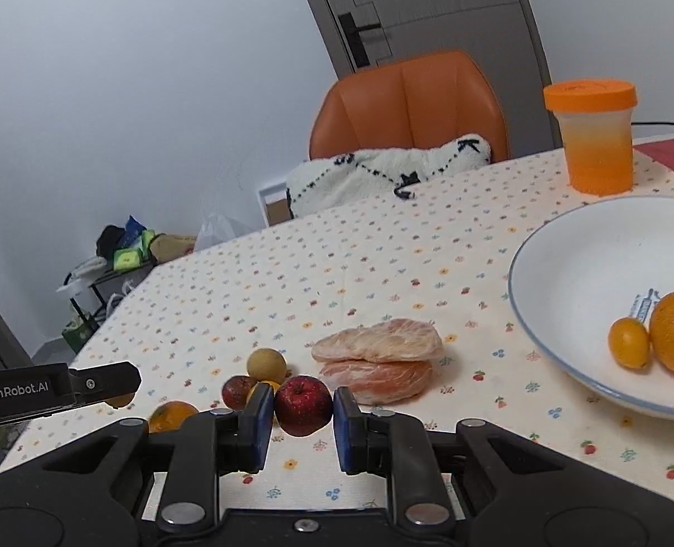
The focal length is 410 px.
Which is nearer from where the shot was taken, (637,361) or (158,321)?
(637,361)

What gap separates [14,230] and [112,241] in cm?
84.5

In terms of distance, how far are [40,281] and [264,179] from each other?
1.538 metres

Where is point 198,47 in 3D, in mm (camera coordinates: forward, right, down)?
(1472, -550, -946)

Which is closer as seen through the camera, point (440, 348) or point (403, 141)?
point (440, 348)

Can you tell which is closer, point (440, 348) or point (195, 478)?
point (195, 478)

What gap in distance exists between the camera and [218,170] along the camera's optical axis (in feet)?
5.653

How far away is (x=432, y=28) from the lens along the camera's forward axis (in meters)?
1.400

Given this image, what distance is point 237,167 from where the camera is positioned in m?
1.717

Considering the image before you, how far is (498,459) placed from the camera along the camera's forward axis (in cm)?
7.2

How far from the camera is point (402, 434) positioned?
87 mm

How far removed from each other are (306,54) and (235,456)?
1672mm

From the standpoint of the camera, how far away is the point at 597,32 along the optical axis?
3.123 feet

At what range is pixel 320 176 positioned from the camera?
0.887m

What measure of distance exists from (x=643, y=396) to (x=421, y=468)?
15.8cm

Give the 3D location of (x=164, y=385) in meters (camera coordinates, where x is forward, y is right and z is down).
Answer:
(0.309, -0.139, 0.090)

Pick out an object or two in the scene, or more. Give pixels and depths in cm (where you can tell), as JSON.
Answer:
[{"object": "dark red fruit", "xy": [237, 391]}, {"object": "white bowl", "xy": [568, 261], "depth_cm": 24.7}, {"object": "tan fruit", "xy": [266, 364], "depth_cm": 26.0}, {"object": "small red apple", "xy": [302, 404], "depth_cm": 12.4}, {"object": "small tangerine", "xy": [629, 342], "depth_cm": 16.5}, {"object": "orange-lidded jar", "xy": [595, 143], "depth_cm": 32.7}]

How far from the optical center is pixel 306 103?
1.584 m
